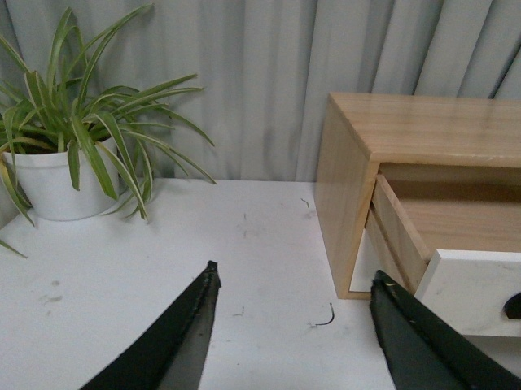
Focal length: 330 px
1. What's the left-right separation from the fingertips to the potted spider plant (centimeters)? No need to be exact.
25 cm left
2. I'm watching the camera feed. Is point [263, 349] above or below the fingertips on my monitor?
below
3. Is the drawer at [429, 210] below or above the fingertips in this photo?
above
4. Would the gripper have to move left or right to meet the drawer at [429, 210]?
right
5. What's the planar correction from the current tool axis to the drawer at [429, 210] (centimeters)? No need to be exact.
19 cm right, then 13 cm down
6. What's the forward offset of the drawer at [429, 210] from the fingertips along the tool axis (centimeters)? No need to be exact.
~24 cm
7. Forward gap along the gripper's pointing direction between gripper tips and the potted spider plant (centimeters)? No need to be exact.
~36 cm
